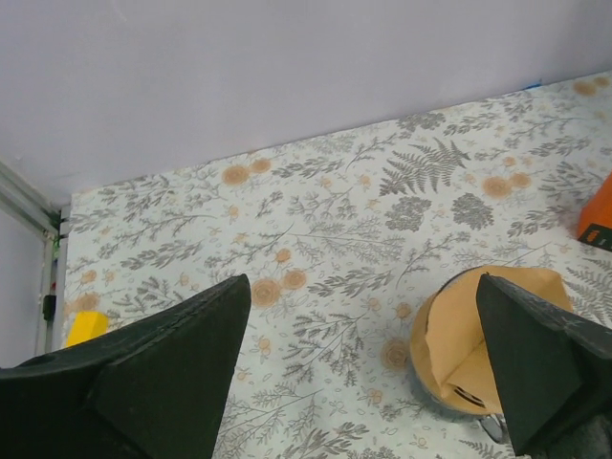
Am I to the right of the brown paper coffee filter, meaning I should slide left?
no
Could you estimate how far the brown paper coffee filter is from the camera? In cm, please. A rough figure will do.
31
